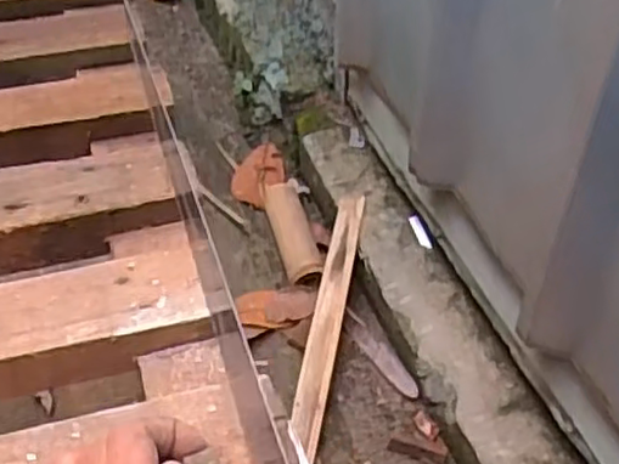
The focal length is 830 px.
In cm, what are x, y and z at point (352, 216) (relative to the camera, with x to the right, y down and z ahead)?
(5.5, -2.0, 107.6)

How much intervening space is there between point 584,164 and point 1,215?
42.8cm

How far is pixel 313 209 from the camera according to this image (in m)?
1.20

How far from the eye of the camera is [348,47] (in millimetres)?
1129

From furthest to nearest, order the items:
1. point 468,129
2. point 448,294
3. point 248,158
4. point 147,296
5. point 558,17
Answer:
1. point 248,158
2. point 448,294
3. point 468,129
4. point 558,17
5. point 147,296

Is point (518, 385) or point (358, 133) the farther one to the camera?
point (358, 133)

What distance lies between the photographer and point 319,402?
90.2 centimetres

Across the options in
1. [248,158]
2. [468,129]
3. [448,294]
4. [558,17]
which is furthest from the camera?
[248,158]

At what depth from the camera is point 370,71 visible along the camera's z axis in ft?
3.64

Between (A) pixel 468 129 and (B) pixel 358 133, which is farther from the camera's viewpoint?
(B) pixel 358 133

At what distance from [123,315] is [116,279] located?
0.094ft

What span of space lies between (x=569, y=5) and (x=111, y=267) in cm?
41.7

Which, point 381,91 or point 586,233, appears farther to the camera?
point 381,91

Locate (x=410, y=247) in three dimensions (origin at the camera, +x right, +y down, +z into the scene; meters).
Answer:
(0.125, 0.019, 1.040)

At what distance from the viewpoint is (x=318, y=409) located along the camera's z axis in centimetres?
89.6

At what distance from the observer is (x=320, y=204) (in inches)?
45.75

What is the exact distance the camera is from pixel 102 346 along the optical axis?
460mm

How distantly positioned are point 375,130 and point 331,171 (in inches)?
3.23

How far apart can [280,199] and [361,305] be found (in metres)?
0.20

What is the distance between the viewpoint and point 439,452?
0.91 meters

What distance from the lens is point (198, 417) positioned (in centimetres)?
42.0

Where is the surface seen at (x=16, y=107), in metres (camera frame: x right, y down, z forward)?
(-0.213, -0.091, 0.604)

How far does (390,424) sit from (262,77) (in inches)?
24.33
